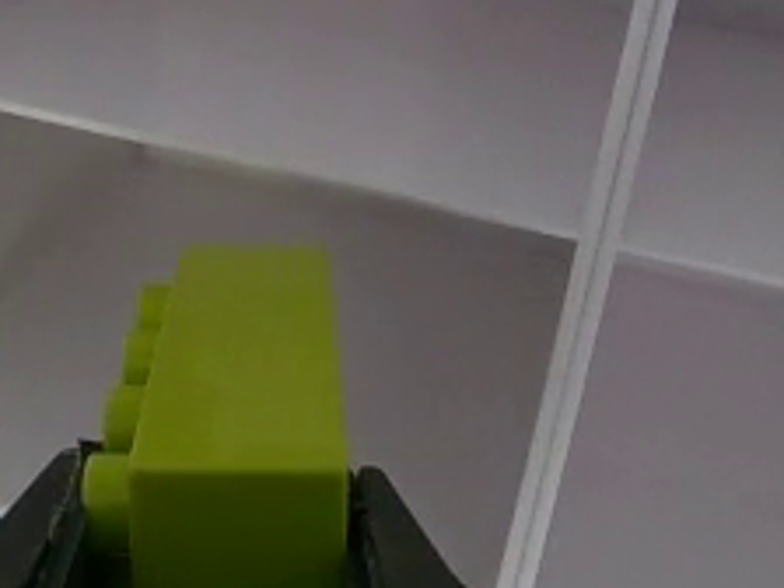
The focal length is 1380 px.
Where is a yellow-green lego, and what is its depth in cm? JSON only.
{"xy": [236, 498], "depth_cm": 12.3}
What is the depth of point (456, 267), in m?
0.262
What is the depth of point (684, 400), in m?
0.233
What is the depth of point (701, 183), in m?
0.187
